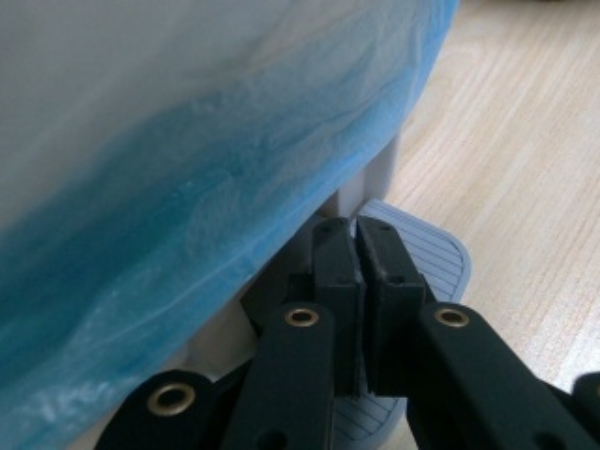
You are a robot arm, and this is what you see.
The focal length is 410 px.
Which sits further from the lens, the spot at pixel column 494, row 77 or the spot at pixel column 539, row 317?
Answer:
The spot at pixel column 494, row 77.
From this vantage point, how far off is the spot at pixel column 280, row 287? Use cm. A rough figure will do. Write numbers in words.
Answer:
Ten centimetres.
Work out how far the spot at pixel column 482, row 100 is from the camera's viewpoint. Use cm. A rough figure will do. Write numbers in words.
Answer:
Seventeen centimetres.
